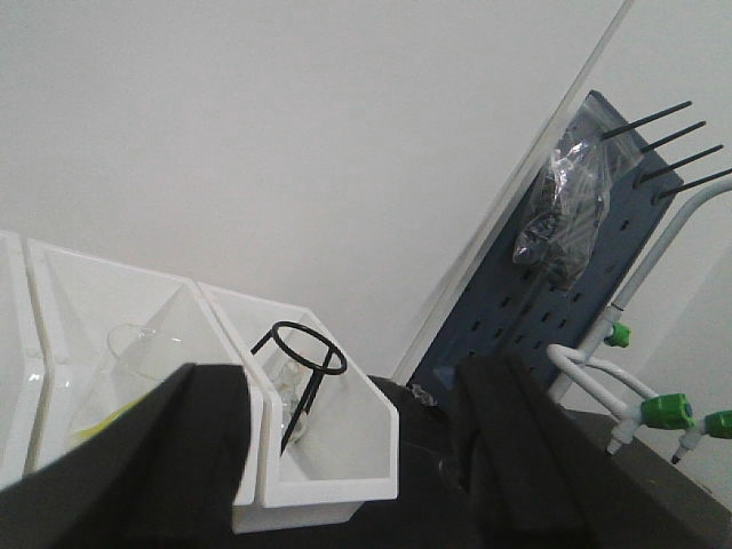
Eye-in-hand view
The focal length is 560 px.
The depth gap between the surface at column 134, row 214 and the farther surface at column 470, row 93 is 17.2 cm.
Measured point to point, the surface at column 183, row 134 and the surface at column 184, row 509 are 55.1 cm apart.
From where the picture was taken, the surface at column 520, row 260 is about 80.9 cm away.
The estimated depth of the surface at column 183, row 134 from the camera is 58.0 cm.
The surface at column 333, row 297 lies at roughly 81.4 cm from the camera.
Taking depth into account, the surface at column 129, row 207 and the surface at column 470, row 93 are 45.9 cm apart.
Taking depth into account, the surface at column 520, row 260 and the surface at column 134, row 214 are 51.7 cm apart.
The picture puts the surface at column 184, row 509 at a depth of 7.3 cm.
